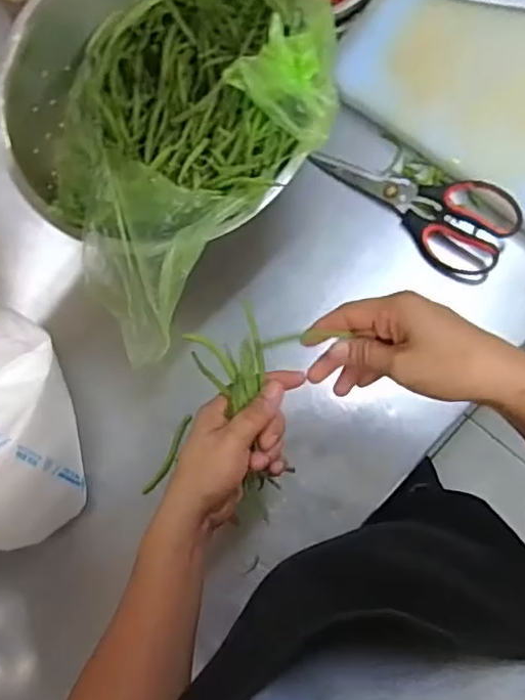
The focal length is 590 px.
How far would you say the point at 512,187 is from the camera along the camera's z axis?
0.658 metres

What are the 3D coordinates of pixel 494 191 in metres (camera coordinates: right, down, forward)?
(0.234, -0.152, 0.665)

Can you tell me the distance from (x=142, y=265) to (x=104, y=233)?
0.046 metres

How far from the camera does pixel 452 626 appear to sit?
27.4cm

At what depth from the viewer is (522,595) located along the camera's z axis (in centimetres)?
28.0

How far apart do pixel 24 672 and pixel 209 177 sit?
585 millimetres

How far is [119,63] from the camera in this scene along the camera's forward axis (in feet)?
1.959

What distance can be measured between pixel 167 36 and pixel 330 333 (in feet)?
1.098

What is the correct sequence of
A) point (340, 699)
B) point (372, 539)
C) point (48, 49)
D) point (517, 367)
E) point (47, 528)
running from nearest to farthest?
1. point (340, 699)
2. point (517, 367)
3. point (372, 539)
4. point (47, 528)
5. point (48, 49)

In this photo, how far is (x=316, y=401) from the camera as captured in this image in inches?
25.46

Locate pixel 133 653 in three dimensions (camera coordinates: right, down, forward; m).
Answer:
(-0.095, 0.224, 0.398)

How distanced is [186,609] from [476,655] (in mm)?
256

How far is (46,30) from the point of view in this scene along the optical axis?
67.3 centimetres

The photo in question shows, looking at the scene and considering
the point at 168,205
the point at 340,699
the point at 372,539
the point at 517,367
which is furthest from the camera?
the point at 168,205

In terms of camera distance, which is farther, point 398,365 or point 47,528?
point 47,528

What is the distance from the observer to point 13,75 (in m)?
0.643

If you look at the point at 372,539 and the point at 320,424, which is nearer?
the point at 372,539

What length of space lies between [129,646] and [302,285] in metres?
0.459

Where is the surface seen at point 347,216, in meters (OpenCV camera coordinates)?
(0.091, -0.140, 0.707)

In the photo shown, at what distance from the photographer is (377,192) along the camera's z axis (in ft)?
2.278

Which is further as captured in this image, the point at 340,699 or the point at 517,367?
the point at 517,367

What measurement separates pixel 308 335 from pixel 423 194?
0.284m

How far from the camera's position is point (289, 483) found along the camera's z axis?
2.079ft
